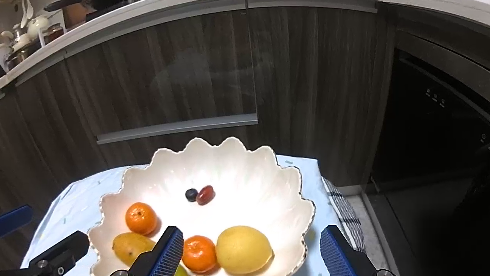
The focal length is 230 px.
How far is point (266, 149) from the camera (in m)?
0.332
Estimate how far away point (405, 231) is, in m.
0.558
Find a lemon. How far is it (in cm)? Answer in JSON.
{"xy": [242, 248], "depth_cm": 23.0}
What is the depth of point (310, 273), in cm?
24.7
